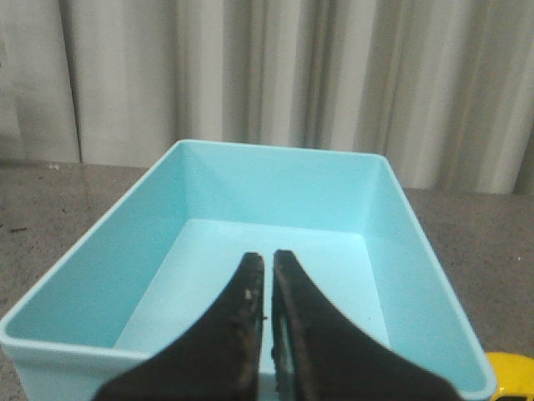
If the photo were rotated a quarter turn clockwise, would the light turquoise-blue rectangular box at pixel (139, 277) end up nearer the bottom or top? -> Top.
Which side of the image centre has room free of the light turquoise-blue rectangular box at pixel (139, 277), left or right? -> Right.
